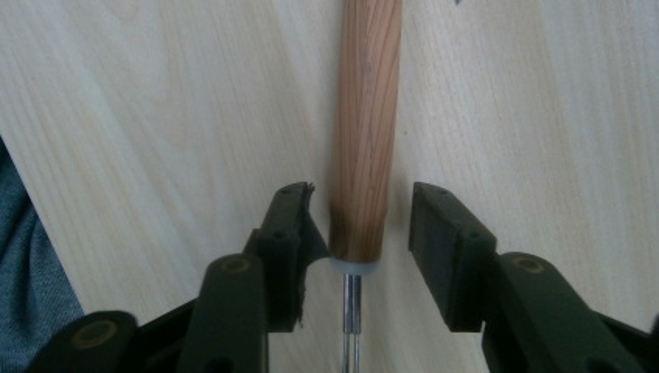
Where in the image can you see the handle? (362, 140)
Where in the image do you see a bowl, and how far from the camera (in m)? not in the image
